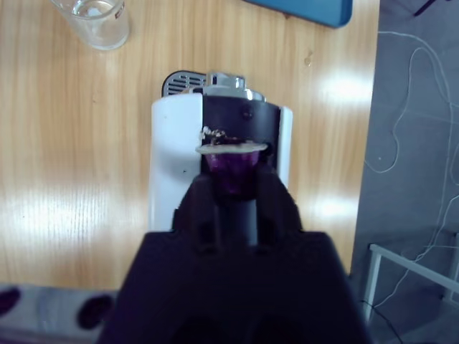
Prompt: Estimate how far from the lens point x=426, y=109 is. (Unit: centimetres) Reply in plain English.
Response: Looking through the camera, point x=426, y=109 is about 163.5 centimetres away.

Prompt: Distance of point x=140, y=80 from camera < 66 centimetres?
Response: yes

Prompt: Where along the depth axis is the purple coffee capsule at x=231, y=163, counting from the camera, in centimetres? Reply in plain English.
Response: From the viewpoint of this photo, the purple coffee capsule at x=231, y=163 is 11.0 centimetres away.

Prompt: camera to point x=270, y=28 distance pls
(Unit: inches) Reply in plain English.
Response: The distance between the lens and point x=270, y=28 is 13.5 inches.

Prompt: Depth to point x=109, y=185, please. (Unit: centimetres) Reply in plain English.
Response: Measured from the camera, point x=109, y=185 is 29.5 centimetres away.

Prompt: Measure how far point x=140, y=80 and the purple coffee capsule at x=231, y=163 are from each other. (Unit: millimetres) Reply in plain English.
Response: Between point x=140, y=80 and the purple coffee capsule at x=231, y=163, the distance is 255 millimetres.

